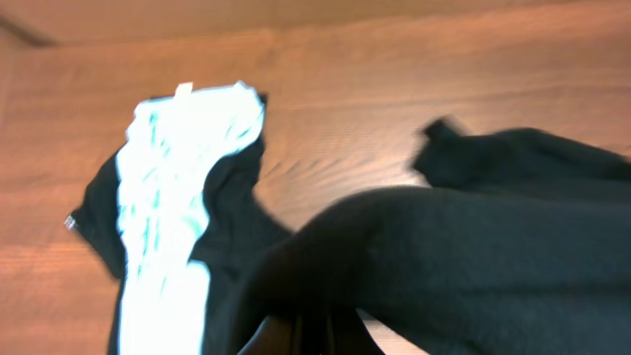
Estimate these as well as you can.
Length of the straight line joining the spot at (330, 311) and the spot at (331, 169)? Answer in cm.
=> About 43.3 centimetres, straight-line.
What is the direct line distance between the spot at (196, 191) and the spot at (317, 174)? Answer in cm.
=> Approximately 18.3 centimetres.
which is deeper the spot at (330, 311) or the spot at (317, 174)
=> the spot at (317, 174)
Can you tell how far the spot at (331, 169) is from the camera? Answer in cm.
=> I'd estimate 50.1 centimetres.
